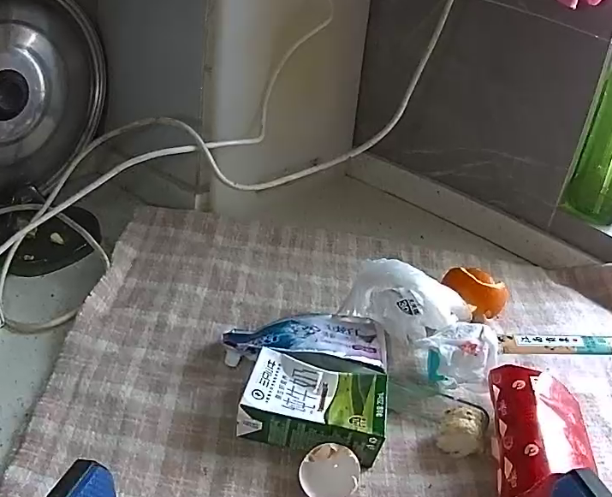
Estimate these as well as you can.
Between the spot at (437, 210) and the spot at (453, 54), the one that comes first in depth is the spot at (453, 54).
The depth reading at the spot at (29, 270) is six hundred twenty-eight millimetres.
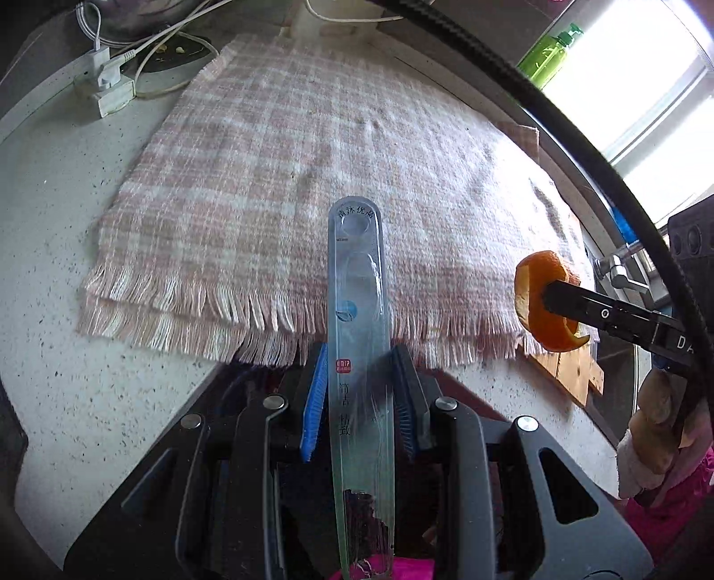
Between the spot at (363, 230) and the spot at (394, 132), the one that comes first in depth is the spot at (363, 230).
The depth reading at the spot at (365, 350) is one hundred seven millimetres.
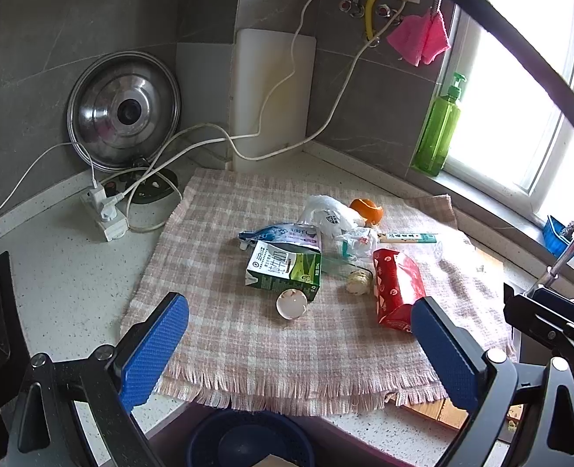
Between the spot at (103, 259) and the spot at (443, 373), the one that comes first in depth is the spot at (443, 373).
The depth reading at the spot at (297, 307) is four hundred forty-four millimetres.
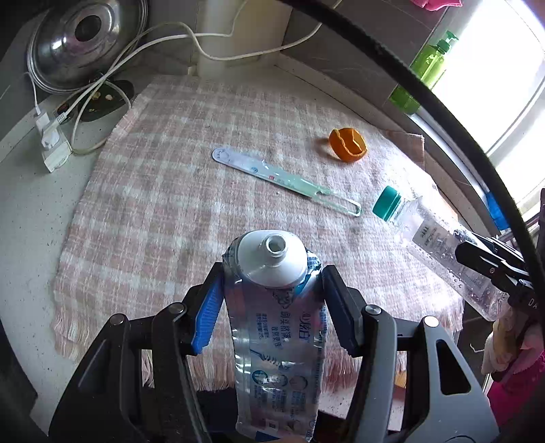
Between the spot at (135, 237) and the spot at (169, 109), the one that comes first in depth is the spot at (135, 237).
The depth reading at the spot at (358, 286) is two hundred fifty-six millimetres.
